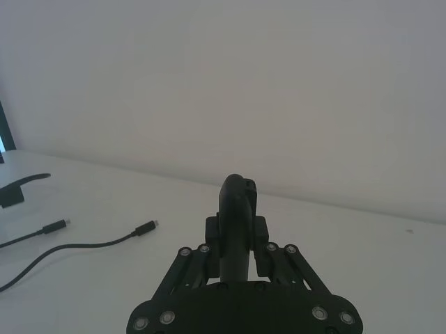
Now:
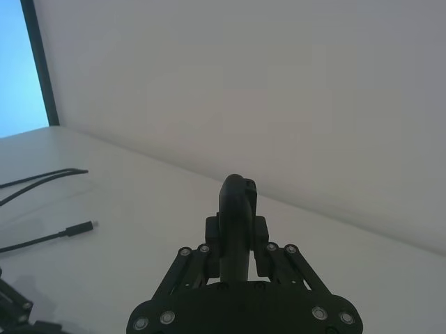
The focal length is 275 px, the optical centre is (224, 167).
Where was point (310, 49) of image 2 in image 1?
[226, 65]
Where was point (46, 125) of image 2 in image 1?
[3, 150]
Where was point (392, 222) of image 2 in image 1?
[307, 190]
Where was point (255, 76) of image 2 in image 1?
[188, 88]
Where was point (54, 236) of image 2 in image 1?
[31, 235]
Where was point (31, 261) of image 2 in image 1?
[14, 256]
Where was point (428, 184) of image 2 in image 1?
[325, 157]
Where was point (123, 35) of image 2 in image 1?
[72, 63]
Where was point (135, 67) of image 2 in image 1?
[86, 89]
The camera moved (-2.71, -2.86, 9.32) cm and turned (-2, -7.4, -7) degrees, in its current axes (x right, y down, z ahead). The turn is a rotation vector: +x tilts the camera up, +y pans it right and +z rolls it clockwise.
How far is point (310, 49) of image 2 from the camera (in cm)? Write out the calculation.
Same point in image 1: (226, 65)
Lens distortion: small
Without the rotation = (226, 65) rotated by (2, 7.4, 7) degrees = (275, 56)
Disparity in x = 275 − 310 = -35 px
Pixels from centre = 275 − 224 = 51 px
Depth = (focal length × move right − pixels from centre × move ahead) ÷ disparity = (275 × (-2.71) − 51 × 9.32) ÷ (-35) = (-745.25 − 475.32) ÷ (-35) = -1220.57 ÷ (-35) = 34.9 cm
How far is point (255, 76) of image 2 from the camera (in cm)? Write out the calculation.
Same point in image 1: (188, 88)
Lens distortion: small
Without the rotation = (188, 88) rotated by (2, 7.4, 7) degrees = (234, 76)
Disparity in x = 234 − 255 = -21 px
Pixels from centre = 234 − 224 = 10 px
Depth = (focal length × move right − pixels from centre × move ahead) ÷ disparity = (275 × (-2.71) − 10 × 9.32) ÷ (-21) = (-745.25 − 93.2) ÷ (-21) = -838.45 ÷ (-21) = 39.9 cm
